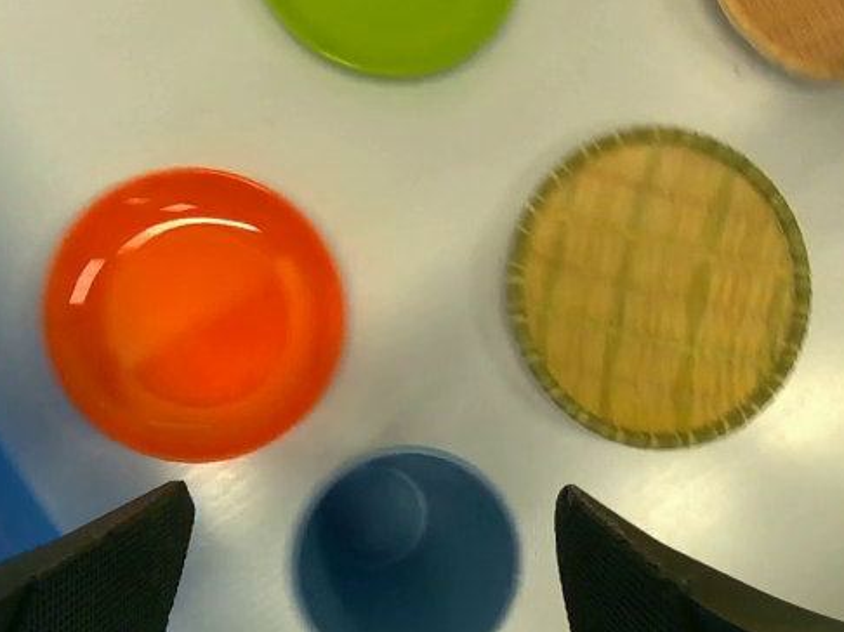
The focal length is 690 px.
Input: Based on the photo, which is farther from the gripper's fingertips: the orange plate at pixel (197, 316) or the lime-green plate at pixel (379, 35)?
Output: the lime-green plate
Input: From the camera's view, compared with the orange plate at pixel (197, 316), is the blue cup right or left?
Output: right
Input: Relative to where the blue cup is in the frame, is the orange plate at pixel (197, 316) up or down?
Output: up
